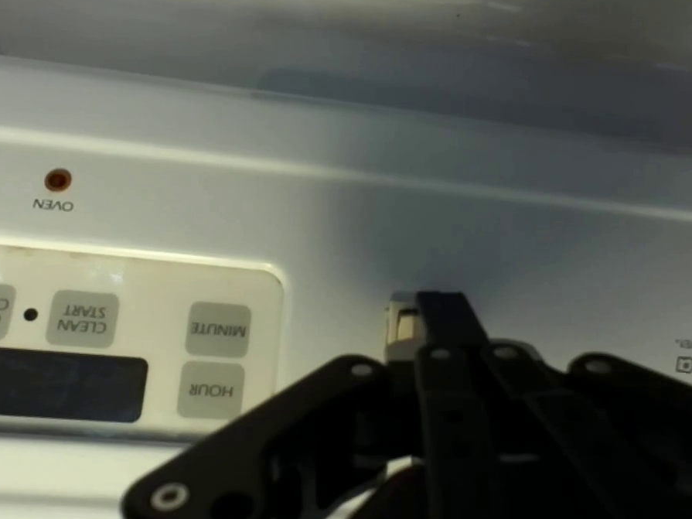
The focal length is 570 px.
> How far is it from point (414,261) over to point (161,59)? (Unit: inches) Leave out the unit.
7.5
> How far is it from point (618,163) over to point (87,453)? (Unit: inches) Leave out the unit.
7.9
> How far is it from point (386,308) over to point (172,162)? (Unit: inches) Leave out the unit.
3.3
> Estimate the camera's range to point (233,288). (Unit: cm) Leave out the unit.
17.7
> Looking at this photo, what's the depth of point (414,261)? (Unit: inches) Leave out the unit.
7.3
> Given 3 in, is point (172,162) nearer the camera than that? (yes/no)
no
